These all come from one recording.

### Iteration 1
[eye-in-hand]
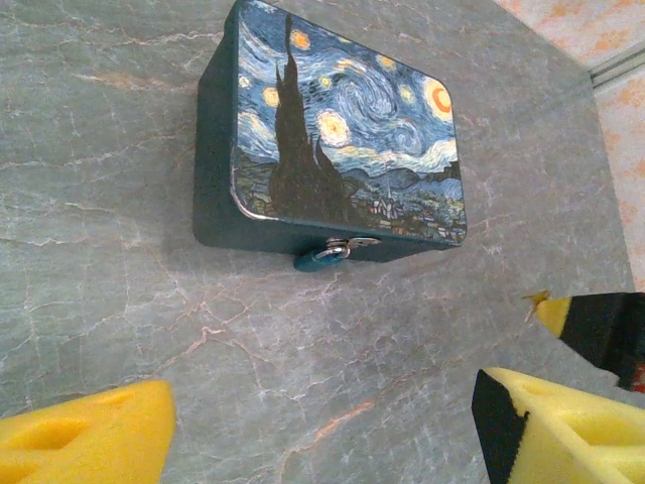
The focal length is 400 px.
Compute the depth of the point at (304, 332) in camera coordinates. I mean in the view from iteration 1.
27.5 cm

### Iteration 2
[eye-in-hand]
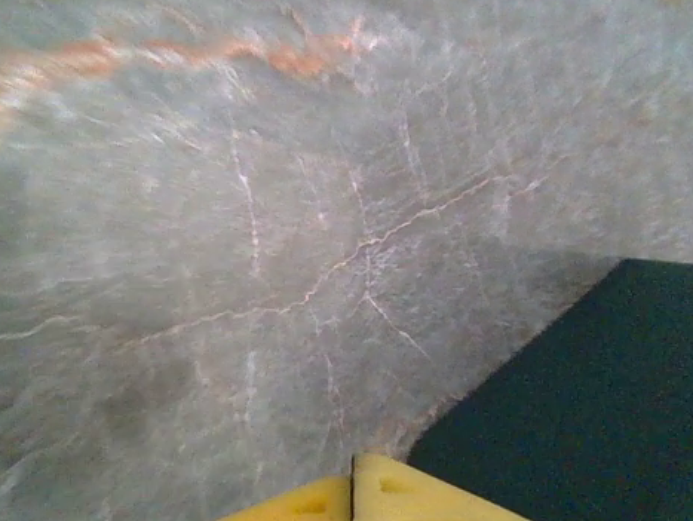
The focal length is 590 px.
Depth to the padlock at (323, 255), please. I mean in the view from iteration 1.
25.8 cm
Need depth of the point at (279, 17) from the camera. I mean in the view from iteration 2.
12.3 cm
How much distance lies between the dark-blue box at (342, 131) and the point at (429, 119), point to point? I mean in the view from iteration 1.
8.4 cm
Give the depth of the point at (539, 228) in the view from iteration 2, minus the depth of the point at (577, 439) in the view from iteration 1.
11.7 cm
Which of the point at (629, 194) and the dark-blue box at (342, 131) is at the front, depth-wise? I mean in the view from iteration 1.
the dark-blue box at (342, 131)
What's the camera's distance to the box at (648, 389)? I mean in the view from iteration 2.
13.4 cm
